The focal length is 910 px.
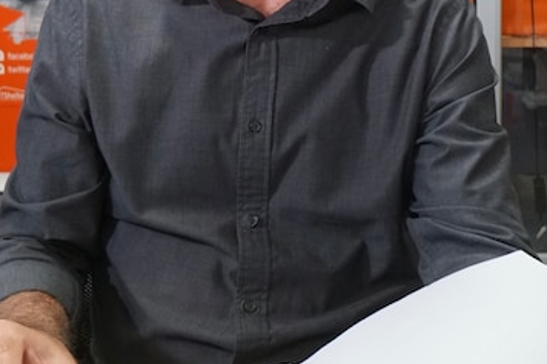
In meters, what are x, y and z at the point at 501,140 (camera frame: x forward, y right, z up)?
(1.04, 0.25, 0.05)

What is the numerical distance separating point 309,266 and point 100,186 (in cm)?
26

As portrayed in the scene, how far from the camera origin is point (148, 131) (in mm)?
1056

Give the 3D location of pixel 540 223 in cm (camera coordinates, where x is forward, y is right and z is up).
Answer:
(297, 84, -12)

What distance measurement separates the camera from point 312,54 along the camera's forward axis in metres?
1.06

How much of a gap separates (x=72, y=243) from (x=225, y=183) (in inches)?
7.6

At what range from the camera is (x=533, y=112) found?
9.39 ft

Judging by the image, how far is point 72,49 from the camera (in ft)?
3.52

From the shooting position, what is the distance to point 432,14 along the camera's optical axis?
3.61 feet

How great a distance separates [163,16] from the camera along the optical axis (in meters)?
1.07

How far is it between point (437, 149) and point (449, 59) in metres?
0.12

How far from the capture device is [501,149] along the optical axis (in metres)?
1.04

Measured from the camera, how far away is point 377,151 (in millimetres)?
1062

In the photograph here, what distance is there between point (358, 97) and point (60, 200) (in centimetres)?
37

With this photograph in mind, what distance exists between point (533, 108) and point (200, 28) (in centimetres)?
200

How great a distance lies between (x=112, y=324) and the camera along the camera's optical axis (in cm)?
111

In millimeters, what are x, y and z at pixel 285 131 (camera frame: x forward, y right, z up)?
(1056, 13, 60)

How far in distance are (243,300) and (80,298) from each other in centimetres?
19
